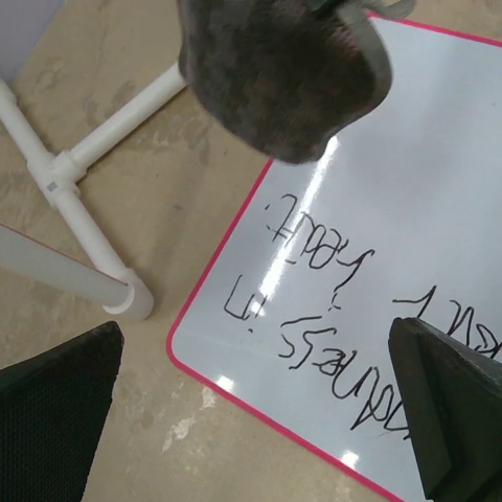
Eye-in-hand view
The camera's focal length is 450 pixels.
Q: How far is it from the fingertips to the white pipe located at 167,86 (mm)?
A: 429 mm
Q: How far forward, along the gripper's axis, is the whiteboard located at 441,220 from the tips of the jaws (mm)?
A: 206 mm
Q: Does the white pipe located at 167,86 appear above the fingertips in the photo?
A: yes
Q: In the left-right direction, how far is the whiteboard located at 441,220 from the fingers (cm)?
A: 14.5 cm to the right
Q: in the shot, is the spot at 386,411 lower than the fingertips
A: yes
